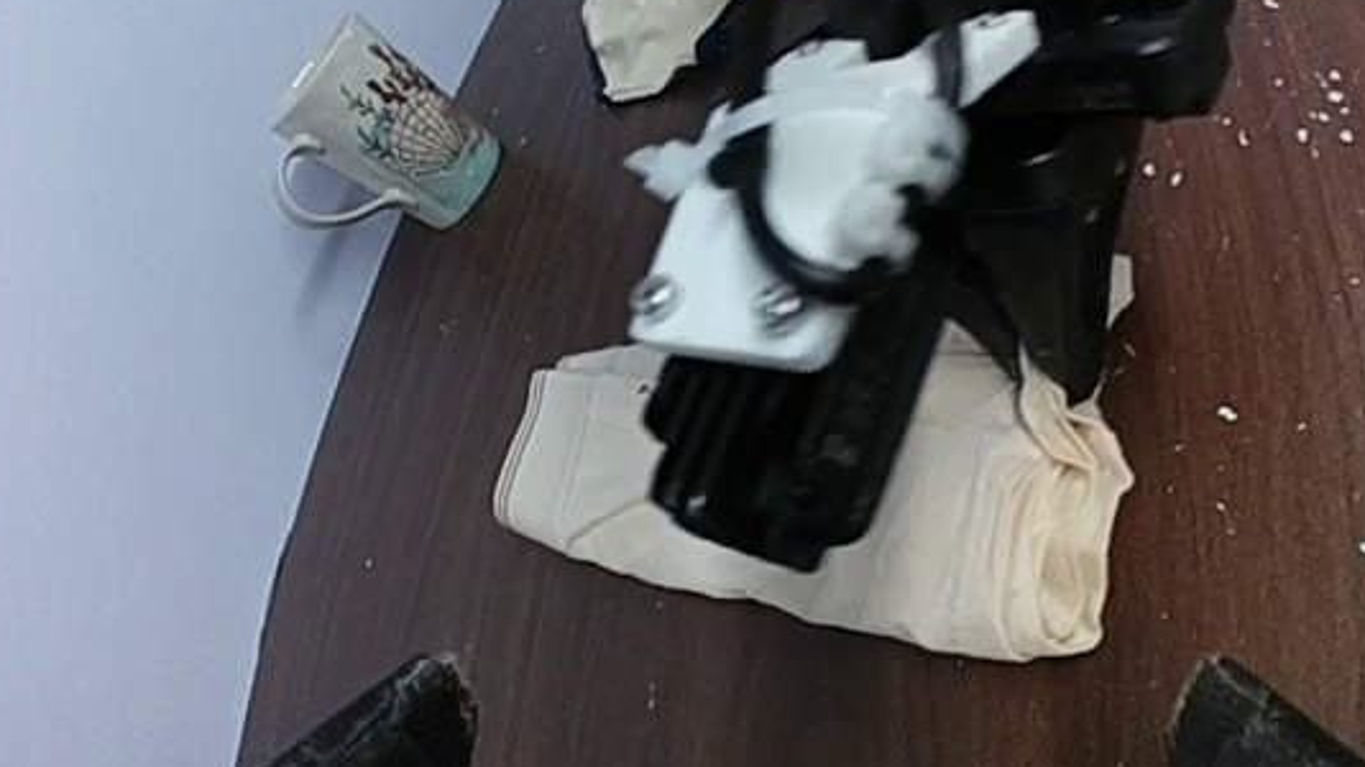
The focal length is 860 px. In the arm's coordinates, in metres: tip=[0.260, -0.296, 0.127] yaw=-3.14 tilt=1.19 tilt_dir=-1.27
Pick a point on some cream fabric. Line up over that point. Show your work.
Cream fabric: at (982, 550)
Going straight down, the gripper lands at: (1120, 764)
Error right in the image ≈ -0.023 m
Error up in the image ≈ 0.055 m
Image right, in the arm's axes = (cos(yaw), sin(yaw)) = (cos(-3.14), sin(-3.14)) = (-1.000, -0.002)
Image up, in the arm's axes = (-sin(yaw), cos(yaw)) = (0.002, -1.000)
Move = error right * image right + error up * image up = -0.023 * (-1.000, -0.002) + 0.055 * (0.002, -1.000) = (0.023, -0.055) m
Goal = tip + move = (0.260, -0.296) + (0.023, -0.055) = (0.283, -0.351) m
Length of the move = sqrt(0.023^2 + (-0.055)^2) = 0.060 m
Already lined up (within 0.02 m)? 0.060 >= 0.02, so no
